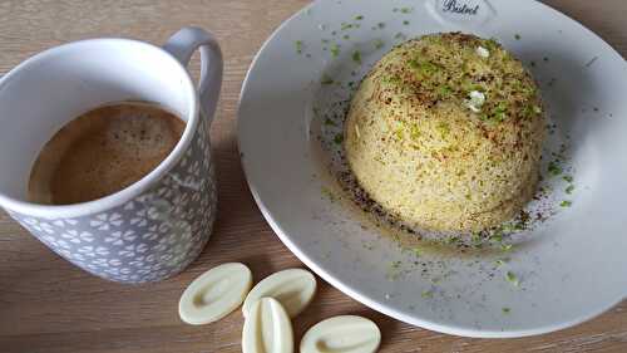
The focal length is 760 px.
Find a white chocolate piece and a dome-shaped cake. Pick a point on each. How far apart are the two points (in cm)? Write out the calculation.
White chocolate piece: at (285, 290), depth: about 31.0 cm
Dome-shaped cake: at (448, 133), depth: about 32.0 cm
Offset across the image: about 9.4 cm
Depth offset = 32.0 - 31.0 = 1.0 cm
Distance = sqrt(offset across the image^2 + depth offset^2) = sqrt(9.4^2 + 1.0^2) = 9.5 cm
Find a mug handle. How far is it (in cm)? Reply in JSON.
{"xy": [207, 63], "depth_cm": 31.2}
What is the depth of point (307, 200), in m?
0.321
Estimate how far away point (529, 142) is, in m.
0.333
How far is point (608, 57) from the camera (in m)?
0.372
